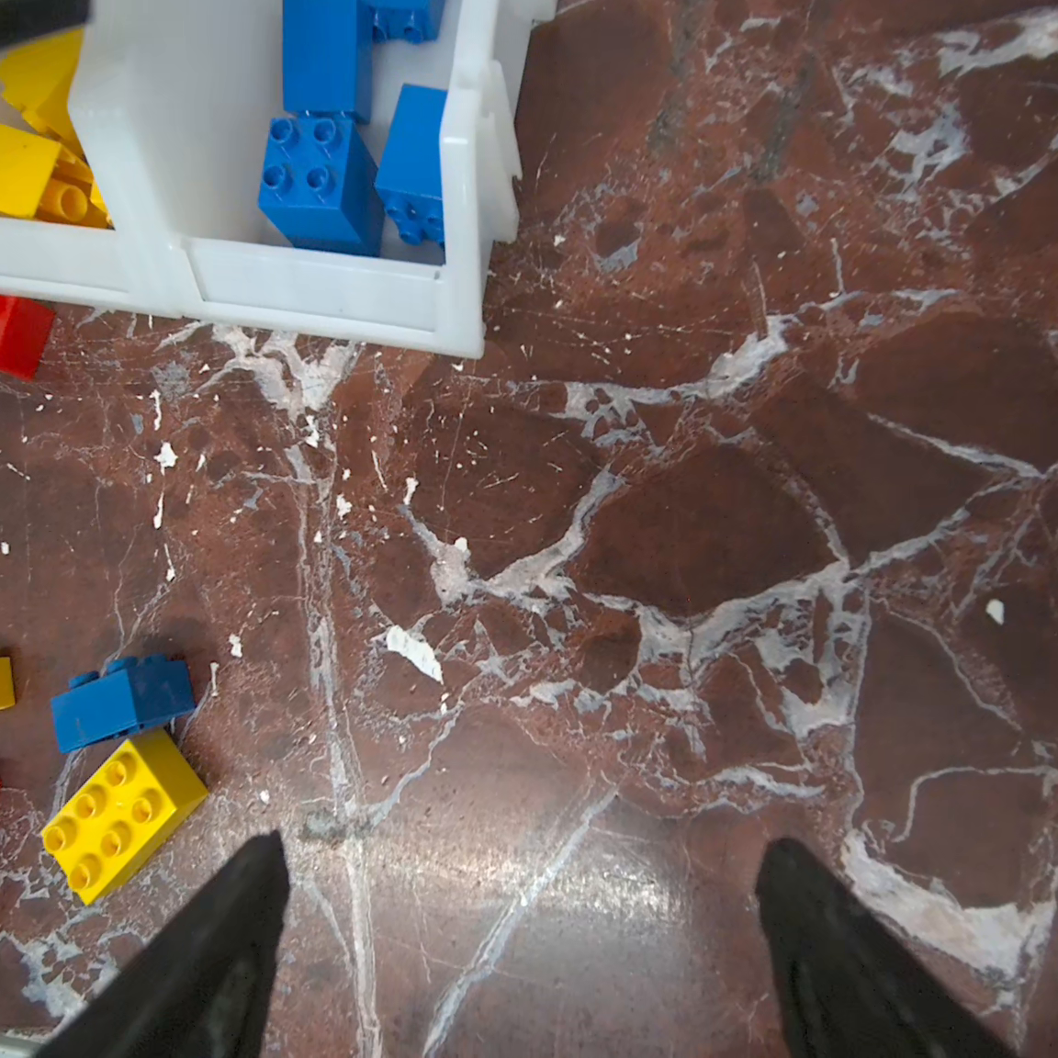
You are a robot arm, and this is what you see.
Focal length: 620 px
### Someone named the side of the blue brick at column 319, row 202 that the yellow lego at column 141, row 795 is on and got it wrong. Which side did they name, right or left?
right

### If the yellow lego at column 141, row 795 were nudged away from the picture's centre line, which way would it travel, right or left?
left

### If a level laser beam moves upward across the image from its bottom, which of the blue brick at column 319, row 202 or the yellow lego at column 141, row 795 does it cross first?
the yellow lego

